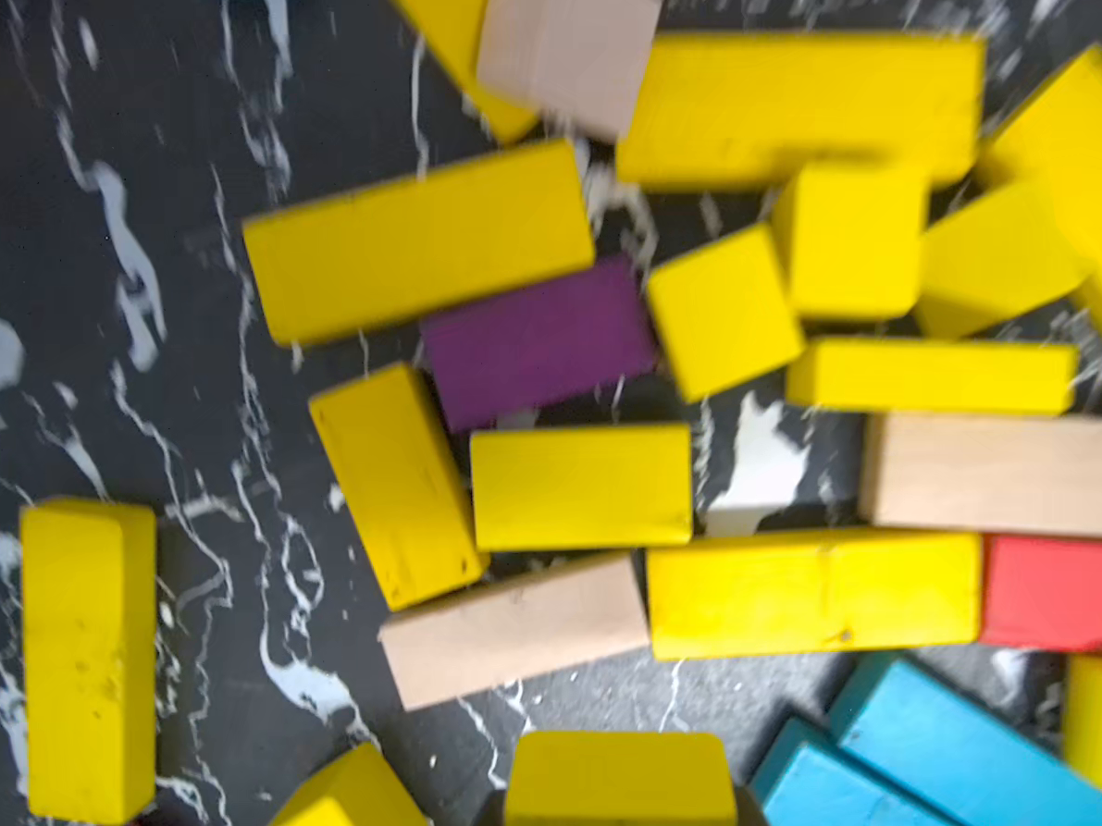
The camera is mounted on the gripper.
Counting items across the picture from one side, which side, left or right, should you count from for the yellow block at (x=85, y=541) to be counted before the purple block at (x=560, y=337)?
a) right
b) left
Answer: b
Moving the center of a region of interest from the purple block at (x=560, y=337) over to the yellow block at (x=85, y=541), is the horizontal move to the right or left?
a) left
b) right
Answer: a
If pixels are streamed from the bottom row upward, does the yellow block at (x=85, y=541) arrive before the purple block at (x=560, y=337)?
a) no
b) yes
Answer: b
